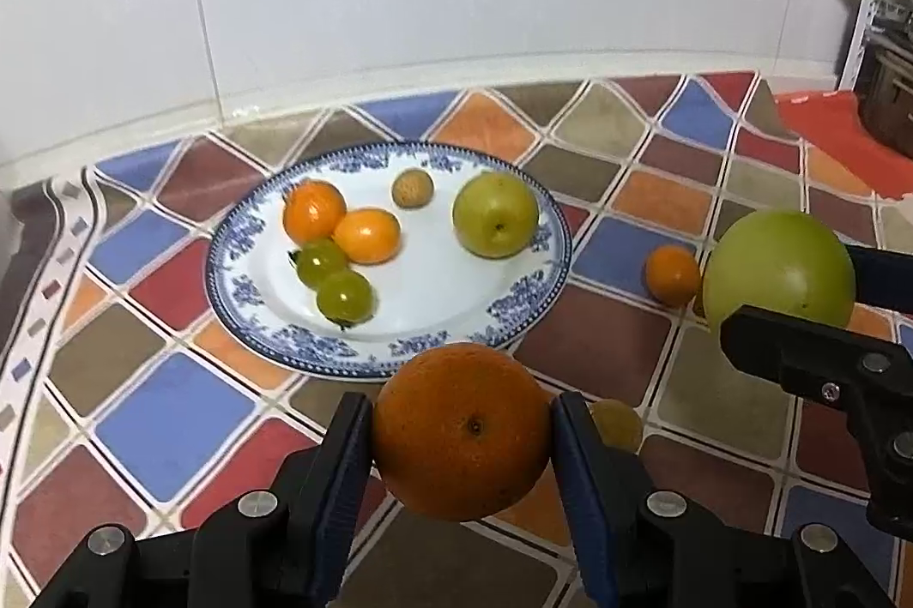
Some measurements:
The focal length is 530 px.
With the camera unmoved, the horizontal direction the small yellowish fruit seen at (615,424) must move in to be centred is left.
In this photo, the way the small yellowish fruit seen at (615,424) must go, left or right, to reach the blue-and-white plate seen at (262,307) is left.
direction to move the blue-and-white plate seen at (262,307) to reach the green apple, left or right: right
